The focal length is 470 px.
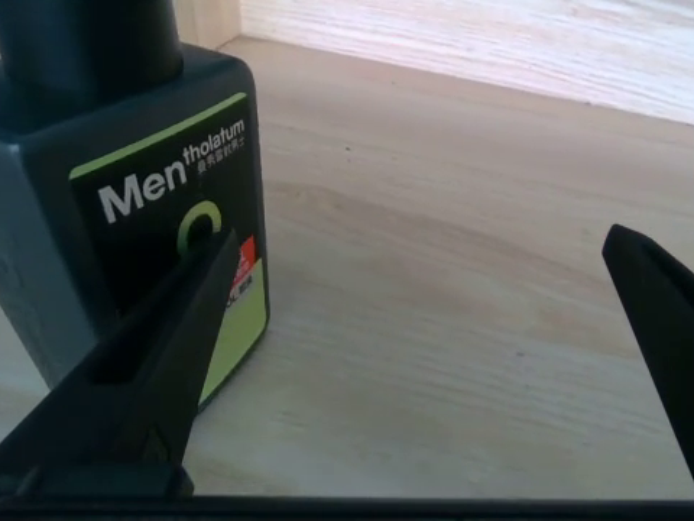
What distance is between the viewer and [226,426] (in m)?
0.15

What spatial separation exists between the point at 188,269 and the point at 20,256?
3.0cm

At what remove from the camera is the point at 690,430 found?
8.1cm

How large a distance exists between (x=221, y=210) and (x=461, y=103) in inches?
10.81

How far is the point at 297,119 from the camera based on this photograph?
308 mm

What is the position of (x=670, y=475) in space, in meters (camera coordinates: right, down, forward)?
(0.104, 0.069, 0.143)

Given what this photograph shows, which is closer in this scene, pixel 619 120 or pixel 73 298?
pixel 73 298

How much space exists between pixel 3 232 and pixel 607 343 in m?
0.20

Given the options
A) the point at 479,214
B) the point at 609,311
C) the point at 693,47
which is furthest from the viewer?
the point at 693,47

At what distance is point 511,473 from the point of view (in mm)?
142

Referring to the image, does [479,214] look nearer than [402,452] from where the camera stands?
No

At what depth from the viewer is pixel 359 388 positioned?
164 mm

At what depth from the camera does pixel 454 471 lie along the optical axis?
0.469ft

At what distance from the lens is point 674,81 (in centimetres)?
34.6

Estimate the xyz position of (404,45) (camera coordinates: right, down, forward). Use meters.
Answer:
(0.047, -0.176, 0.386)

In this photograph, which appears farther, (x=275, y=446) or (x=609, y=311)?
(x=609, y=311)

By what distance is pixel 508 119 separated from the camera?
33.7 cm

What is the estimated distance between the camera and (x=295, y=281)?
0.657 feet

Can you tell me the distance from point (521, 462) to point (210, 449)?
0.10 meters

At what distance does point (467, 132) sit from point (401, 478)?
24.1cm

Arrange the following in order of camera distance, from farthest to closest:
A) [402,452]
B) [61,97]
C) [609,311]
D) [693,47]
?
1. [693,47]
2. [609,311]
3. [402,452]
4. [61,97]

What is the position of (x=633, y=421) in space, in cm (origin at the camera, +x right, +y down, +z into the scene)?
(10.0, 5.7, 15.7)
